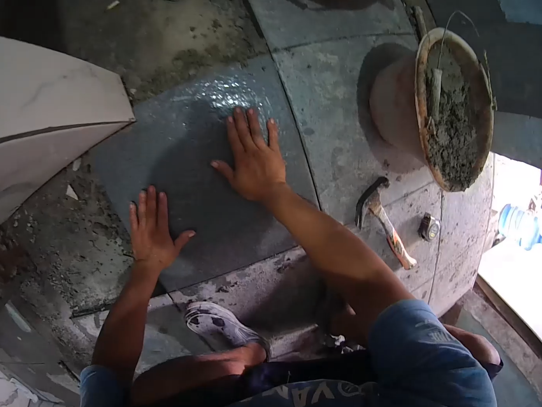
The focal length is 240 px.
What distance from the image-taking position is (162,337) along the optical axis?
0.553 m

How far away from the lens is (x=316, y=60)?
15.89 inches

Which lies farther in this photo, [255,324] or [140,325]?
[255,324]

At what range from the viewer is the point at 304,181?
1.583 ft

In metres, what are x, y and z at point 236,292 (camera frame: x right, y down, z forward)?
(-0.079, 0.214, 0.542)

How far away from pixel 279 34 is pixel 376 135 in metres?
0.294

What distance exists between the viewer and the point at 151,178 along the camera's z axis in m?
0.425

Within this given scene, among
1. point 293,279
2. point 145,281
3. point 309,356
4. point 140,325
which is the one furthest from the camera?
point 309,356

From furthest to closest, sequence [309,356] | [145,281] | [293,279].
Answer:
[309,356] > [293,279] > [145,281]

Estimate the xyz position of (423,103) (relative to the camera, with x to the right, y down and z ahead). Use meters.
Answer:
(0.217, -0.140, 0.266)

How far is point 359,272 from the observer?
31.2cm

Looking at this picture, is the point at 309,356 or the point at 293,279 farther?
the point at 309,356

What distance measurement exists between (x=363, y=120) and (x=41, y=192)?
0.776 m

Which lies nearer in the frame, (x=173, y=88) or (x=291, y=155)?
(x=173, y=88)

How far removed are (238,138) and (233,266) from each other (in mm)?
277

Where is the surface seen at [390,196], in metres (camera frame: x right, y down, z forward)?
(0.300, -0.019, 0.547)

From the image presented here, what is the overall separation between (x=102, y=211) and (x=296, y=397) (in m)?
0.521

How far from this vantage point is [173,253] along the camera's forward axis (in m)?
0.446

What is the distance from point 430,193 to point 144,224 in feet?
2.392

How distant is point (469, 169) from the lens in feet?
1.148

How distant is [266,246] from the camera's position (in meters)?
0.515

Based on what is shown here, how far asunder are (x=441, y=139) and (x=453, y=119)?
0.087 m

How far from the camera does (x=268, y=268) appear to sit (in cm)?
53.5
